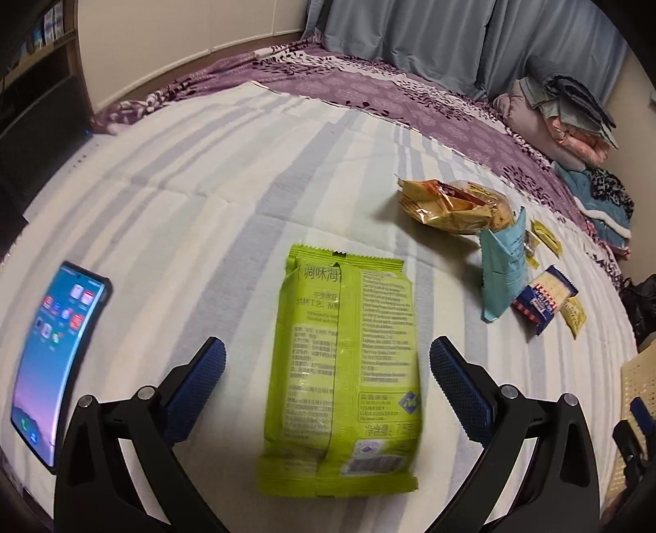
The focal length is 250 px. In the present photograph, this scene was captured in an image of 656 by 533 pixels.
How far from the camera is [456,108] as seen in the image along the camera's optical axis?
797mm

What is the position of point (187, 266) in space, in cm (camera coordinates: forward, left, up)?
(16.3, 9.9, 0.2)

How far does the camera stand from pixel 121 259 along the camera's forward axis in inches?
6.04

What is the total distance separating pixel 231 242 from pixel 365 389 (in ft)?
0.455

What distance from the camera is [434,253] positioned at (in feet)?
0.697

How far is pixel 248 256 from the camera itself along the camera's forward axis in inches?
7.03

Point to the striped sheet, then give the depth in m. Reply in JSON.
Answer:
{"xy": [184, 229], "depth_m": 0.181}

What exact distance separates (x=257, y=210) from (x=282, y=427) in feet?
0.546

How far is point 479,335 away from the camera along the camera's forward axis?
0.174m

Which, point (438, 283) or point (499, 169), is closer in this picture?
point (438, 283)

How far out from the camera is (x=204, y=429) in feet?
0.357

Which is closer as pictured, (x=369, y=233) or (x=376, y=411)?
(x=376, y=411)

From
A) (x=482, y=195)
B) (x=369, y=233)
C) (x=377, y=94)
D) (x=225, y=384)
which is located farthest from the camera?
(x=377, y=94)

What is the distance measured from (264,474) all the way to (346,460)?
0.136 feet

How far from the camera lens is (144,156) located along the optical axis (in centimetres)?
23.4

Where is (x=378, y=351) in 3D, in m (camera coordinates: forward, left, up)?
(0.127, -0.028, -0.043)

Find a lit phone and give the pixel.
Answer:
(57, 356)

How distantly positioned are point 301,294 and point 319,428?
2.87 inches

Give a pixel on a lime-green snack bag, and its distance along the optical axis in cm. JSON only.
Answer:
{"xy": [344, 369], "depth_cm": 11.8}

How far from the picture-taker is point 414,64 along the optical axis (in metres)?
0.956
